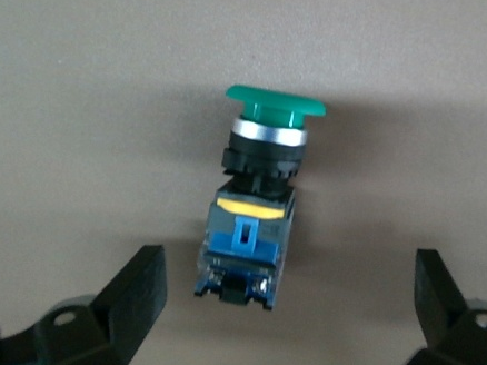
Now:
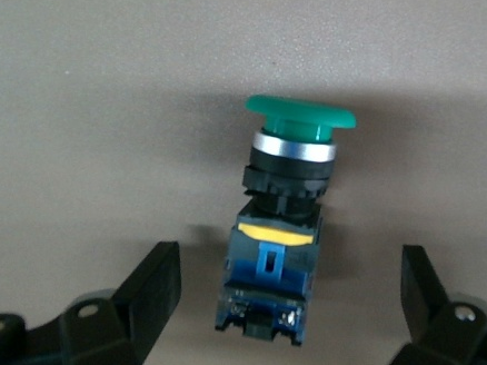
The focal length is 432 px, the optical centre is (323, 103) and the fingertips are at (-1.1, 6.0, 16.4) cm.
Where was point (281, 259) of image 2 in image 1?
[255, 231]
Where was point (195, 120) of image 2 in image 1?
[179, 108]
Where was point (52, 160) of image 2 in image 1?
[45, 144]
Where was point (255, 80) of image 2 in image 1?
[235, 72]
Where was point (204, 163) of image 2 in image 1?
[187, 149]
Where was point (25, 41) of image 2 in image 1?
[20, 32]
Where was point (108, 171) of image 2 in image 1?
[97, 155]
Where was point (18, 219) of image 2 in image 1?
[12, 205]
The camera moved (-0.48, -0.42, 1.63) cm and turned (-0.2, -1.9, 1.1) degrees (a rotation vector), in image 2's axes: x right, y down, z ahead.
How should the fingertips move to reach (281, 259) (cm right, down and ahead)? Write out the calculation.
In image 1: (255, 231)
Lens distortion: small
With the camera's turn undone = (255, 231) rotated by (0.2, 1.9, -1.1) degrees = (272, 230)
Disparity in y = 230 - 259 = -29 px
Pixels from centre = 230 - 103 = 127 px
Depth = (focal length * move down - pixels from centre * move ahead) / disparity = (432 * (-0.42) - 127 * 1.63) / (-29) = (-181.44 - 207.01) / (-29) = -388.45 / (-29) = 13.4 cm
Right of the camera = (x - centre x) * depth / focal length = (281 - 323) * 13.4 / 432 = -1.3 cm
Down from the camera = (y - centre y) * depth / focal length = (259 - 103) * 13.4 / 432 = 4.8 cm
Offset = (right, down, depth) - fingertips = (-1.3, 4.8, 13.4) - (-1.1, 6.0, 16.4) = (-0.2, -1.2, -3.0) cm
Between the fingers? maybe
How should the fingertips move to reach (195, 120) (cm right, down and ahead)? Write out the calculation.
In image 1: (179, 108)
Lens distortion: small
With the camera's turn undone = (179, 108) rotated by (0.2, 1.9, -1.1) degrees = (195, 109)
Disparity in y = 109 - 120 = -11 px
Pixels from centre = 109 - 103 = 6 px
Depth = (focal length * move down - pixels from centre * move ahead) / disparity = (432 * (-0.42) - 6 * 1.63) / (-11) = (-181.44 - 9.78) / (-11) = -191.22 / (-11) = 17.4 cm
Right of the camera = (x - centre x) * depth / focal length = (195 - 323) * 17.4 / 432 = -5.2 cm
Down from the camera = (y - centre y) * depth / focal length = (120 - 103) * 17.4 / 432 = 0.7 cm
Offset = (right, down, depth) - fingertips = (-5.2, 0.7, 17.4) - (-1.1, 6.0, 16.4) = (-4.1, -5.3, 1.0) cm
Between the fingers? no
